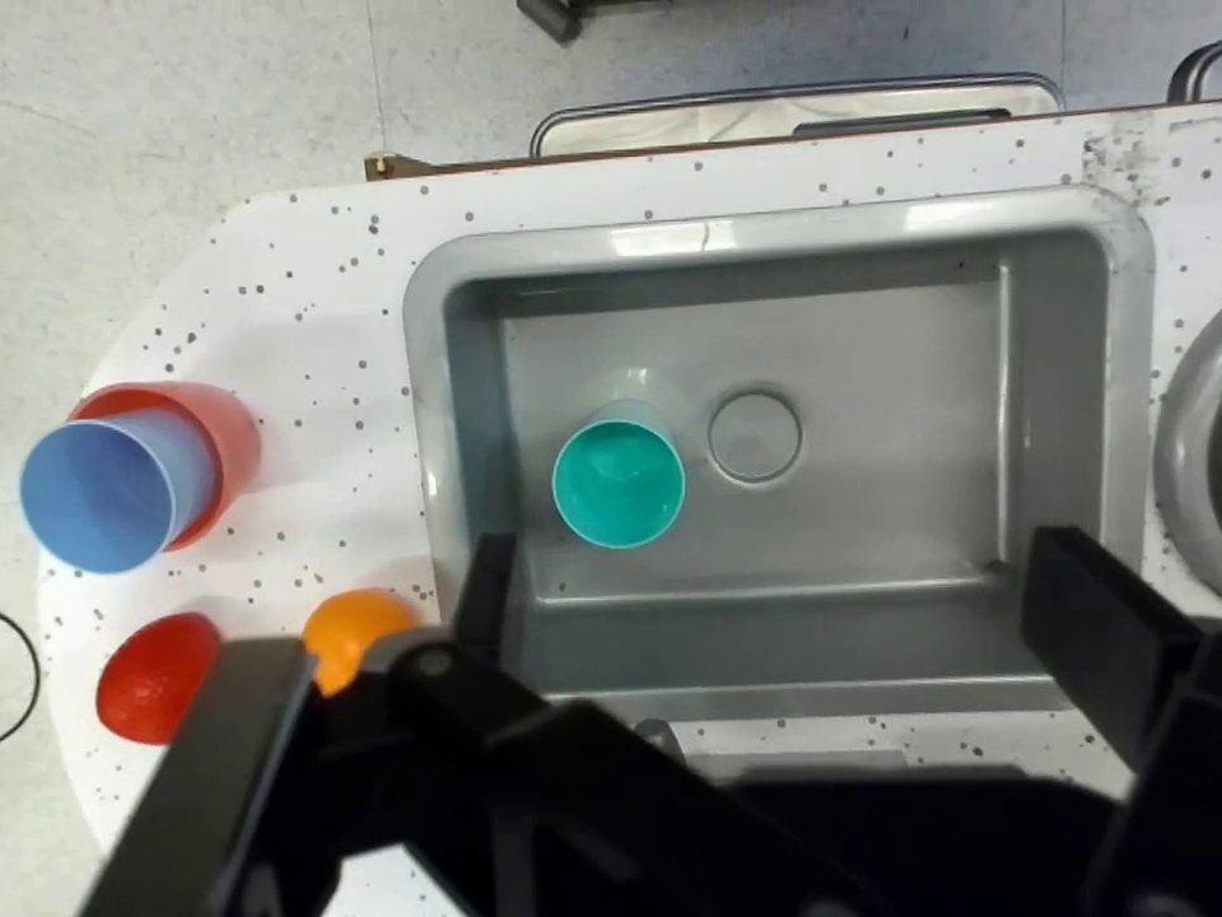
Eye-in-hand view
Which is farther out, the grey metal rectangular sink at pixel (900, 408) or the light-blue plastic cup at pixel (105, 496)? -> Farther: the grey metal rectangular sink
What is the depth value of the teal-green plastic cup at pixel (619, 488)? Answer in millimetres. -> It's roughly 347 mm from the lens.
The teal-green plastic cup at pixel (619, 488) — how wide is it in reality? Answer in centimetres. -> About 4.9 cm, judging by the image.
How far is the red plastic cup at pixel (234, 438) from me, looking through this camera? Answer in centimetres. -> Around 32.2 cm.
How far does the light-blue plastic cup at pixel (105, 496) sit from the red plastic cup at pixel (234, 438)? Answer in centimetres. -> 4.5 cm
